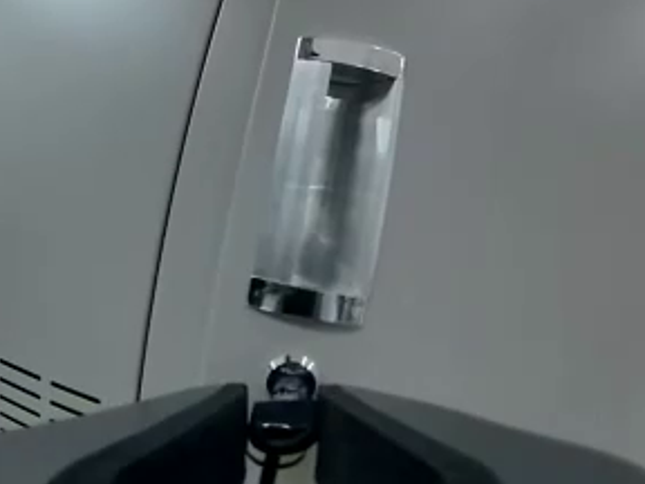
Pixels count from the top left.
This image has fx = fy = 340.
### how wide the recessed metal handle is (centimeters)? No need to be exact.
About 5 cm

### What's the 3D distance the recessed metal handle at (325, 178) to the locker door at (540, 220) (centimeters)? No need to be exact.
About 9 cm

